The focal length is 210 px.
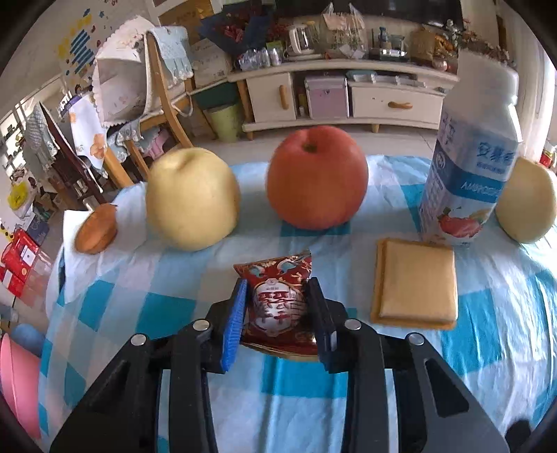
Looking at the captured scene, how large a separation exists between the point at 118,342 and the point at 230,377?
0.110 meters

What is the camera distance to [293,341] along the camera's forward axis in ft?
0.301

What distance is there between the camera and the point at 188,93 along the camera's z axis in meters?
1.055

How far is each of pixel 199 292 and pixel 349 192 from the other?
0.126m

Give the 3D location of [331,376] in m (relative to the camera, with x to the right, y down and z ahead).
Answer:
(0.029, 0.081, 0.097)

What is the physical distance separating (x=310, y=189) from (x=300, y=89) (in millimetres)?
1110

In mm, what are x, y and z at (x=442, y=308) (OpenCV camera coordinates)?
(98, 47, 96)

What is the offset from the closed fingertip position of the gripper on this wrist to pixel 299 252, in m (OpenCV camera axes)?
(0.014, -0.020, 0.022)

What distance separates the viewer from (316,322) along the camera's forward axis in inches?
3.26

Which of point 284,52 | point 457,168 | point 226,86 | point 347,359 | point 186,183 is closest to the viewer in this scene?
point 347,359

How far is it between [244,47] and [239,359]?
1.289 m

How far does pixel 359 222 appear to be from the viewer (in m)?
0.159

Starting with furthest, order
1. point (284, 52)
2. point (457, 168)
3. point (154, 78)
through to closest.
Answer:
point (284, 52) > point (154, 78) > point (457, 168)

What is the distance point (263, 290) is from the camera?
0.106 metres

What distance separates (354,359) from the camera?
6.0cm

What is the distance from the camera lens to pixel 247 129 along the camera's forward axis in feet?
3.839

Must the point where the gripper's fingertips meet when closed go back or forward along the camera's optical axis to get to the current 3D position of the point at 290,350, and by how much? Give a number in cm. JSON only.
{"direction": "back", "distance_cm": 4.2}

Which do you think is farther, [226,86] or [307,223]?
[226,86]

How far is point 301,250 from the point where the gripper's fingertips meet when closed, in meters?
0.035

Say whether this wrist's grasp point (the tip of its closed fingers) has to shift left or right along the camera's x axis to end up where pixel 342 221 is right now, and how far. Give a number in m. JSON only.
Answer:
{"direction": "right", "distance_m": 0.045}

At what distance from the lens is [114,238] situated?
0.211 meters

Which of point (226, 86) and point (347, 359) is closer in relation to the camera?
point (347, 359)

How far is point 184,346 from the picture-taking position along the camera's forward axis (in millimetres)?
61

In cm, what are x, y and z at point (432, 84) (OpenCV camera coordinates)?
(83.8, -80.2, 73.7)

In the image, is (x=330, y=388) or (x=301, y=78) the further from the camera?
(x=301, y=78)

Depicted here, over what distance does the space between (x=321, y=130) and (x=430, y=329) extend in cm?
14.8

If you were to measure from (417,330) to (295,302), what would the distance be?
0.080m
